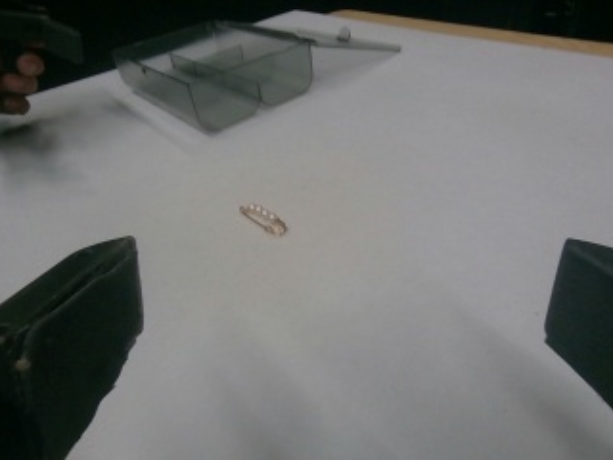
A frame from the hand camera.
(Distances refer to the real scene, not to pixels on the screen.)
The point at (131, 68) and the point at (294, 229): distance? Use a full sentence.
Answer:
As the crow flies, the point at (131, 68) to the point at (294, 229) is 0.278 meters.
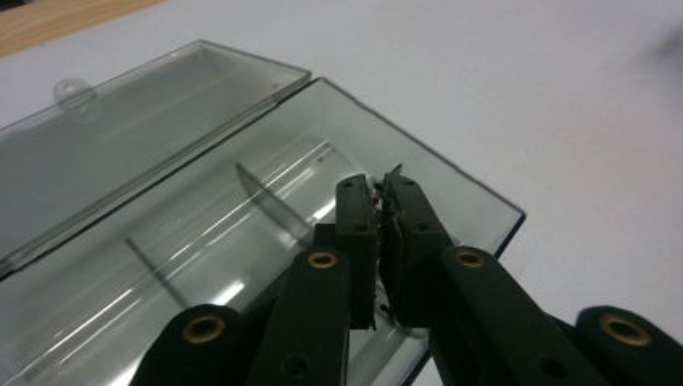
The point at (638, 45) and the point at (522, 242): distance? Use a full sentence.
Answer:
As the crow flies, the point at (638, 45) to the point at (522, 242) is 0.269 meters.
